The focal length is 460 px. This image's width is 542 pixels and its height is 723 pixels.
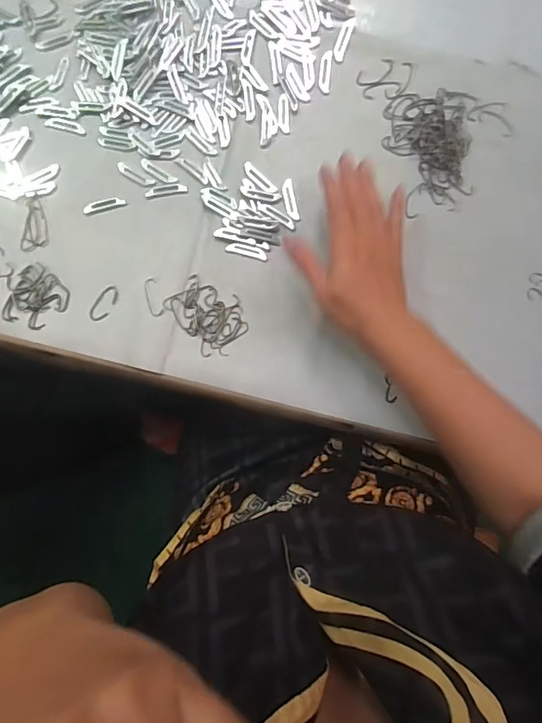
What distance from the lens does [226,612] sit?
0.950 feet

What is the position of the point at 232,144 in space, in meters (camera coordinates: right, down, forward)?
(-0.038, -0.215, 0.458)

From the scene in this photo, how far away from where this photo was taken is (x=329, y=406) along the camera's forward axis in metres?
0.451

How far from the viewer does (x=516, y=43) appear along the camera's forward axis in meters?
0.443

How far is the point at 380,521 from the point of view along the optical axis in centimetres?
31.1

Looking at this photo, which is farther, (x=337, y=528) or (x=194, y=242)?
(x=194, y=242)

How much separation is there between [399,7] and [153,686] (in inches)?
22.24

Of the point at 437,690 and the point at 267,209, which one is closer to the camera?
the point at 437,690

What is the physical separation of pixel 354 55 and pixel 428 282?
235 millimetres

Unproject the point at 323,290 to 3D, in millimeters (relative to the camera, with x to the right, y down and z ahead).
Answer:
(44, -60, 389)

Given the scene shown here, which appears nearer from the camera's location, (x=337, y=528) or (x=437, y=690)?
(x=437, y=690)

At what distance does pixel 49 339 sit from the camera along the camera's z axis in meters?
0.464

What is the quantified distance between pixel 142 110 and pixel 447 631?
0.499 meters

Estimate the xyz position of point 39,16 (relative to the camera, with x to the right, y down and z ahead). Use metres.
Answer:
(-0.236, -0.351, 0.469)

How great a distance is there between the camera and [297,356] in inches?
17.85

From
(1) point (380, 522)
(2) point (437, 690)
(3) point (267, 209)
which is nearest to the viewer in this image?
(2) point (437, 690)

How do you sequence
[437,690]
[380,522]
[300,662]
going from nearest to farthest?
1. [437,690]
2. [300,662]
3. [380,522]

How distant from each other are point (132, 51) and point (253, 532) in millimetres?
465

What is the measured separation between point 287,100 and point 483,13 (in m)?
0.205

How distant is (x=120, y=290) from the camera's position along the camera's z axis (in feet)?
1.518

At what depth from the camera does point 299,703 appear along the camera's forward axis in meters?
0.205

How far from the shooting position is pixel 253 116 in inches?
17.98

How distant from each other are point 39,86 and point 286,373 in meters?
0.382
